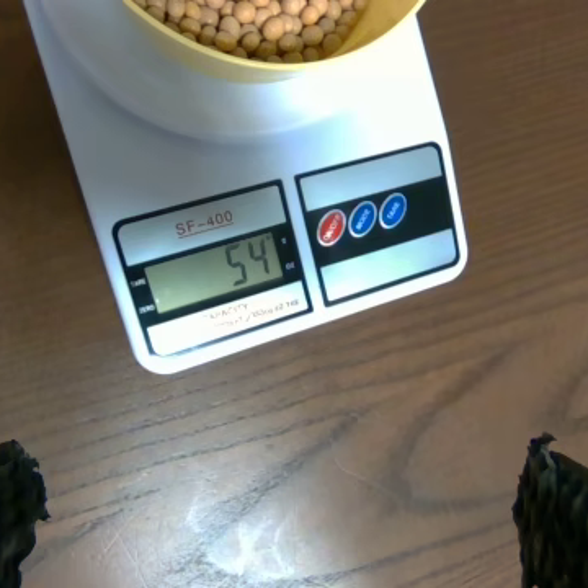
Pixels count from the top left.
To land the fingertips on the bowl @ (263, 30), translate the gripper 0 inches left, 3 inches up and 5 inches forward.
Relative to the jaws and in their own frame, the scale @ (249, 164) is 1 inch left, 1 inch up and 5 inches forward.
